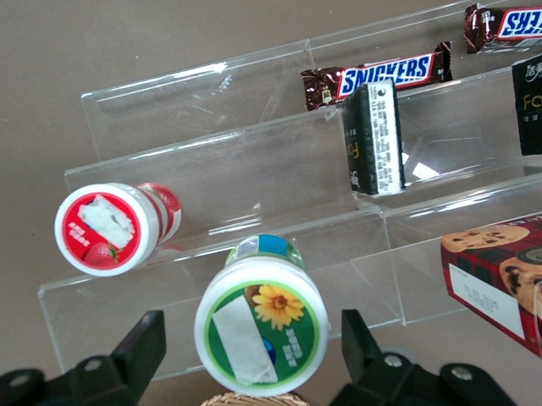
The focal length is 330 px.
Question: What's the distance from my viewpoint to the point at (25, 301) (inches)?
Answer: About 14.3 in.

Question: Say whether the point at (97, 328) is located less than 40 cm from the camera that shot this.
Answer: Yes.

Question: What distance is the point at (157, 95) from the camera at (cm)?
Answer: About 34.7 cm.

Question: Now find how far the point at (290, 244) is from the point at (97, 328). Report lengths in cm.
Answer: About 13.8 cm.

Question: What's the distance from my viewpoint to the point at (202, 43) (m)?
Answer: About 0.344 m.

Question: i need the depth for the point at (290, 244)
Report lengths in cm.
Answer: About 20.5 cm.

